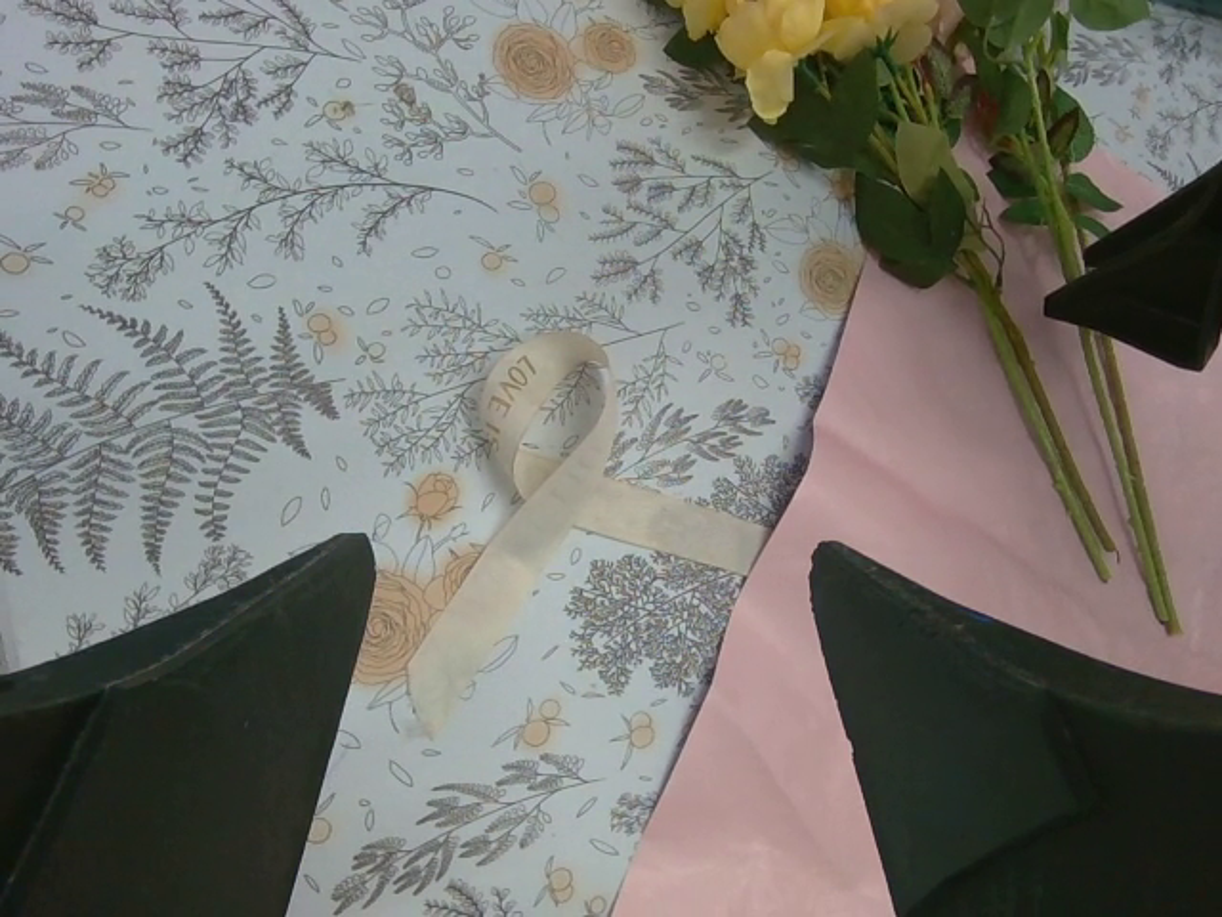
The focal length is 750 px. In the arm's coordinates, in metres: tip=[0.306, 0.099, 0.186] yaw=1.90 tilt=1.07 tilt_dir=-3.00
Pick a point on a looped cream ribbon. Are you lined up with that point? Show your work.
Looped cream ribbon: at (566, 491)
Spot straight below the gripper: (457, 572)
Offset right in the image ≈ 0.041 m
Offset up in the image ≈ 0.034 m
Image right, in the arm's axes = (cos(yaw), sin(yaw)) = (cos(1.90), sin(1.90)) = (-0.323, 0.946)
Image up, in the arm's axes = (-sin(yaw), cos(yaw)) = (-0.946, -0.323)
Move = offset right × image right + offset up × image up = 0.041 × (-0.323, 0.946) + 0.034 × (-0.946, -0.323) = (-0.045, 0.028) m
New position = tip + move = (0.306, 0.099) + (-0.045, 0.028) = (0.261, 0.127) m
Length of the move = √((-0.045)² + 0.028²) = 0.053 m
Lined up (within 0.02 m)? 0.053 ≥ 0.02, so no
